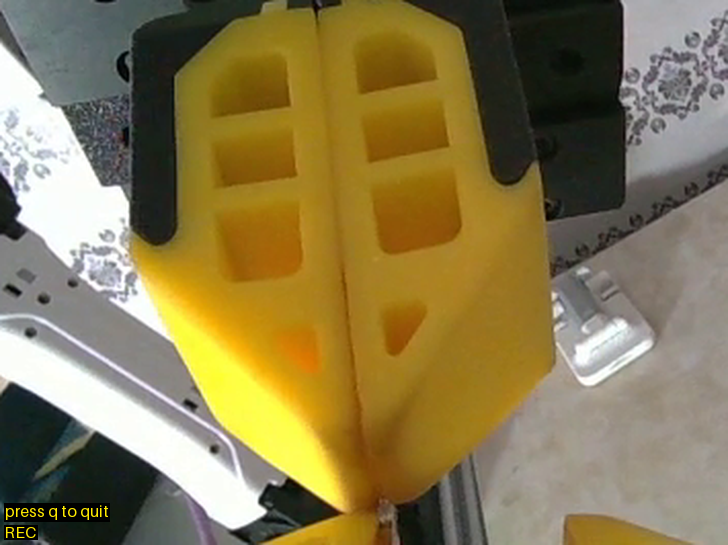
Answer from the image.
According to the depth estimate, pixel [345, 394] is 8.9 centimeters from the camera.
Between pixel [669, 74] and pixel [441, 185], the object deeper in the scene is pixel [669, 74].
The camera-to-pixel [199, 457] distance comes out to 43.8 centimeters.
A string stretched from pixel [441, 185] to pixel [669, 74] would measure 65.9 centimeters.
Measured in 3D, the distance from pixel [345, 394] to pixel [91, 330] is 37.0 centimeters.
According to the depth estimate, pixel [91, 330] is 43.3 centimeters from the camera.
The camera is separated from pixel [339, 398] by 8.8 centimeters.
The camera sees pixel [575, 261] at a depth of 77.5 centimeters.
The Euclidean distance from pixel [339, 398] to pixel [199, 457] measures 36.8 centimeters.
